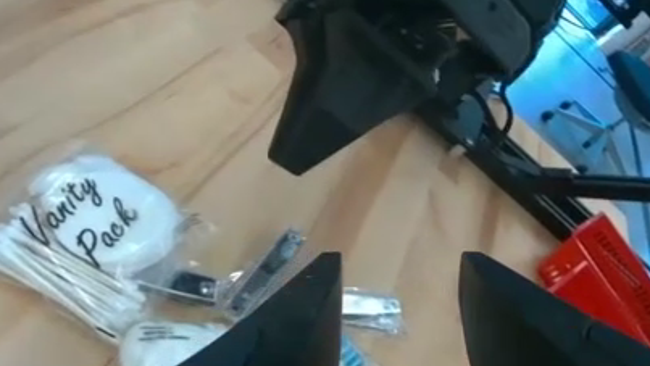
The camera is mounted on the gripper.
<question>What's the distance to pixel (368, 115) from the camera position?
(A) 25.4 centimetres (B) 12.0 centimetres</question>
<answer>A</answer>
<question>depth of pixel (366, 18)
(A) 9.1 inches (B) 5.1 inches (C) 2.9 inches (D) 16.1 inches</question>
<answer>A</answer>
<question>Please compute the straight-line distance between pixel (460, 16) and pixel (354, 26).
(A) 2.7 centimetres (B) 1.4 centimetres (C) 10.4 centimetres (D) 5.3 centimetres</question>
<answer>D</answer>
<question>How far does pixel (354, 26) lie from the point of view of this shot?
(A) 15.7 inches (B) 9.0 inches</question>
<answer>B</answer>
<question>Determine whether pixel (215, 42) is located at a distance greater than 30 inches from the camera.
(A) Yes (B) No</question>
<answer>B</answer>
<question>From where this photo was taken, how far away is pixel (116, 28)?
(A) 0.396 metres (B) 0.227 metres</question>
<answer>A</answer>
